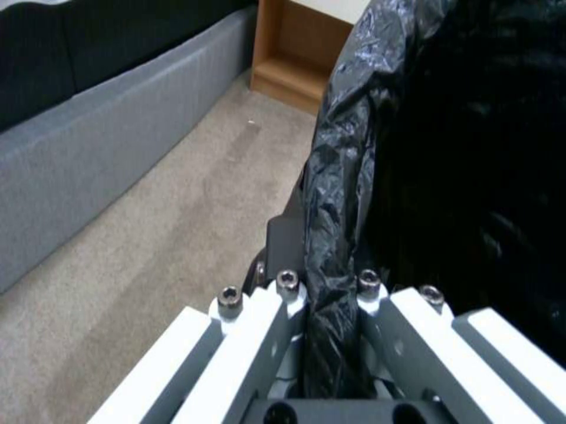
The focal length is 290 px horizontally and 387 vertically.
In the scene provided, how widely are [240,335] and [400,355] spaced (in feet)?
0.148

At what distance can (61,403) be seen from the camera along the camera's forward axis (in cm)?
39.1

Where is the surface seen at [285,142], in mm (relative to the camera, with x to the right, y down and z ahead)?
(5, -172, 955)

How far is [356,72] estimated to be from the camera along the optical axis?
11.8 cm

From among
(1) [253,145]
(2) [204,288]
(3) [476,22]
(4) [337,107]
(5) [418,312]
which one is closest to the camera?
(5) [418,312]

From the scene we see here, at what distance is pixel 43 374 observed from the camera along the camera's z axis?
1.334ft

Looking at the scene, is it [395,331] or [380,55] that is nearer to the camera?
[395,331]

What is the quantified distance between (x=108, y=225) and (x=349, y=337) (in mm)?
626

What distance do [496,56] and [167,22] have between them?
71.0 cm

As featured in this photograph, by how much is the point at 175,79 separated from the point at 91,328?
1.539 feet

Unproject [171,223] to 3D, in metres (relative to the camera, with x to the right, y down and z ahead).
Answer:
(-0.247, 0.020, 0.633)

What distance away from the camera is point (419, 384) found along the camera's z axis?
0.245 ft

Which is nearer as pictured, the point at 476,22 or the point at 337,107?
the point at 337,107

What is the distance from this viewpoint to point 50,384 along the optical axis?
0.402 meters

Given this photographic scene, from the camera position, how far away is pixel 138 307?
0.499 meters

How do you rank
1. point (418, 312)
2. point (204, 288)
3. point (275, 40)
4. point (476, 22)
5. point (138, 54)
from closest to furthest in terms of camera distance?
point (418, 312) < point (476, 22) < point (204, 288) < point (138, 54) < point (275, 40)

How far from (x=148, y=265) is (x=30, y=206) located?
19.3 cm

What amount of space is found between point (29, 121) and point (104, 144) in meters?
0.127

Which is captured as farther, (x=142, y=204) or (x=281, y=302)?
(x=142, y=204)

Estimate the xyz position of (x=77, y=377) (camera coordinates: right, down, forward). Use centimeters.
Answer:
(-30.0, 18.1, 41.4)

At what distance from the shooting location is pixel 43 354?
42.2 cm

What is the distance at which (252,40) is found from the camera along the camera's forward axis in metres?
1.177

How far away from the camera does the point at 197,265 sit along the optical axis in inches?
22.92
